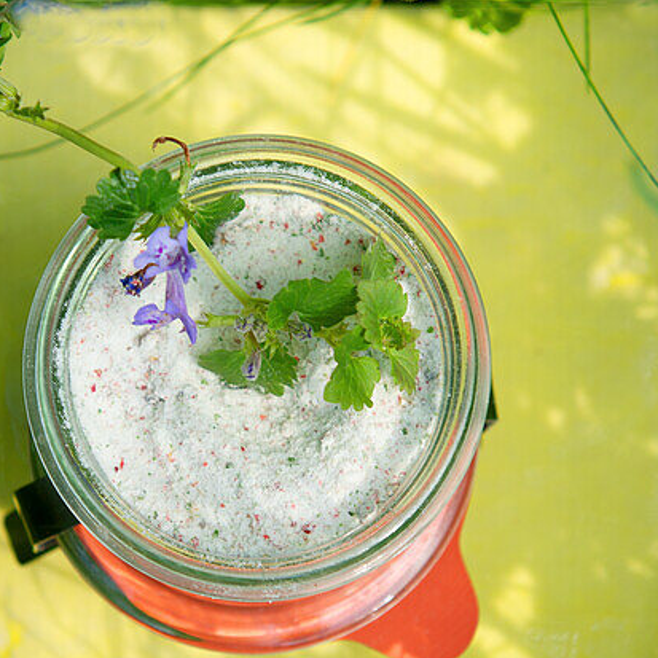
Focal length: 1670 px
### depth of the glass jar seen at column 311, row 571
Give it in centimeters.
About 26.6 cm

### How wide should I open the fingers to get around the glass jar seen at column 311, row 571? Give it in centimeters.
About 7.6 cm

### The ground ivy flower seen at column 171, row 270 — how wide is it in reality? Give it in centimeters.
About 1.0 cm

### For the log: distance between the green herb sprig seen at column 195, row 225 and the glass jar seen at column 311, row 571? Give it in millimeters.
About 57 mm

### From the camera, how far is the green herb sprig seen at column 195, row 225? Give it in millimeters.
About 259 mm

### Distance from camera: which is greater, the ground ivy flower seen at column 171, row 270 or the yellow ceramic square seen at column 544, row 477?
The yellow ceramic square

